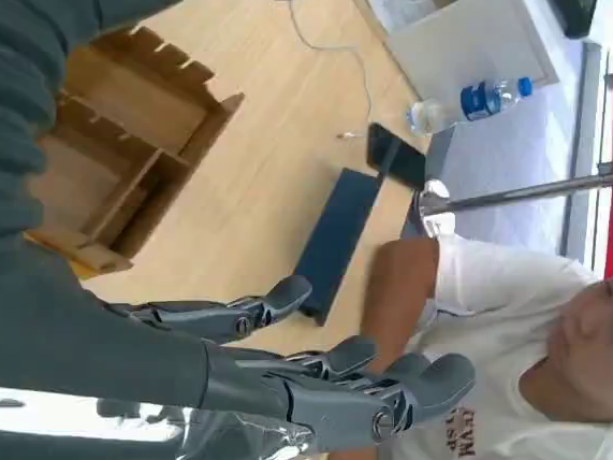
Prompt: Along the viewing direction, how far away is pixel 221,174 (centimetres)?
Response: About 57.0 cm from the camera.

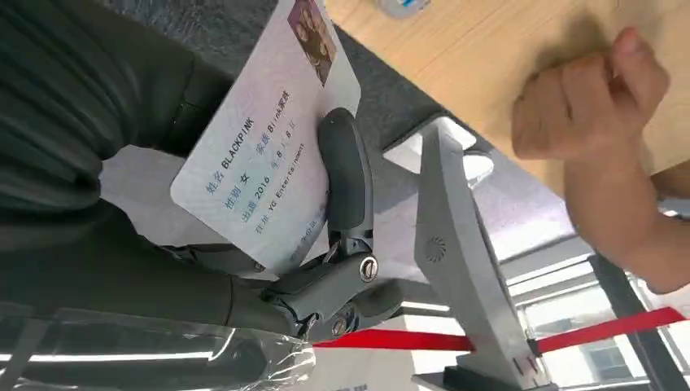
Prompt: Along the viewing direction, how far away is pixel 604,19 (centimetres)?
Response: About 24.4 cm from the camera.

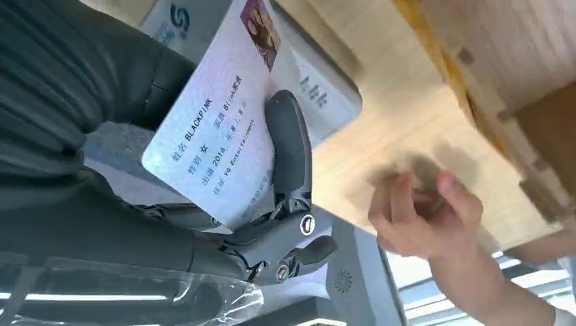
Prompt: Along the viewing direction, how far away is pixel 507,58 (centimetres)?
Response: About 13.4 cm from the camera.

